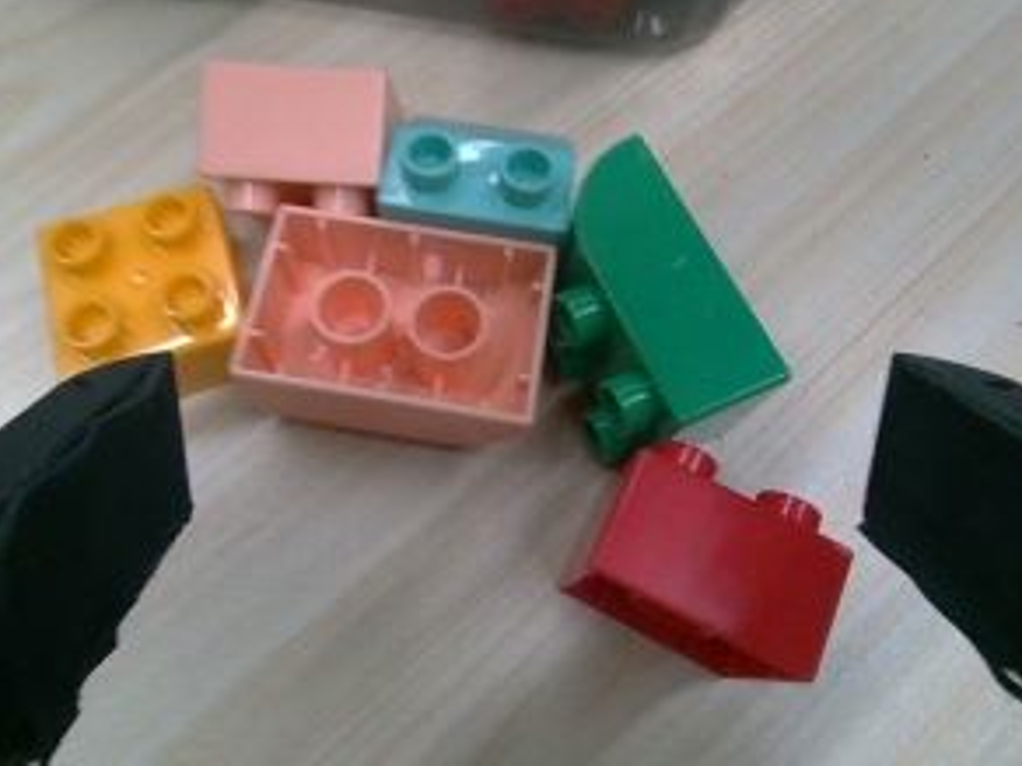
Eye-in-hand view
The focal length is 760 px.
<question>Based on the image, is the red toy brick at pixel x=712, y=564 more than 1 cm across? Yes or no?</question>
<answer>Yes</answer>
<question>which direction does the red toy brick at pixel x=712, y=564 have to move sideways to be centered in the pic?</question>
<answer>Left</answer>
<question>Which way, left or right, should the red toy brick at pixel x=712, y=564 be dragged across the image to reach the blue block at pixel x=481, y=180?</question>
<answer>Left</answer>
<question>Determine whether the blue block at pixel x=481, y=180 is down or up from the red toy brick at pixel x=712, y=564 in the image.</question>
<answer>Up</answer>
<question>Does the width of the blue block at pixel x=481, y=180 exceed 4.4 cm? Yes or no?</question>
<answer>No</answer>
